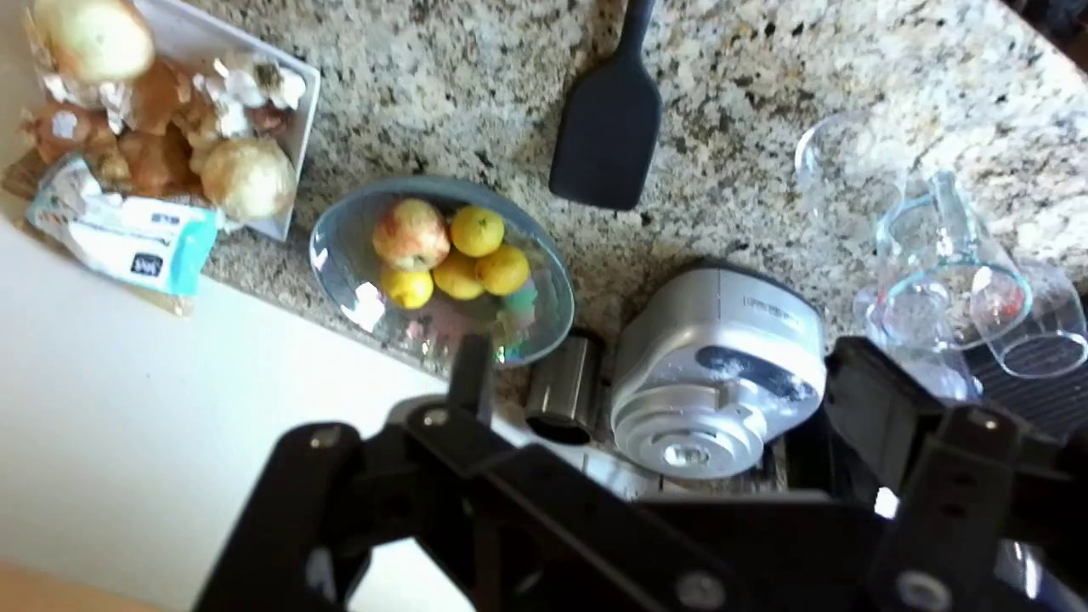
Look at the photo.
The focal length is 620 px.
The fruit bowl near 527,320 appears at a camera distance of 74.2 cm.
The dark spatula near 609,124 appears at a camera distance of 58.4 cm.
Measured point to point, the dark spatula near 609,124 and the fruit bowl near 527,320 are 25.9 cm apart.
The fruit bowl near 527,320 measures 28.5 cm across.
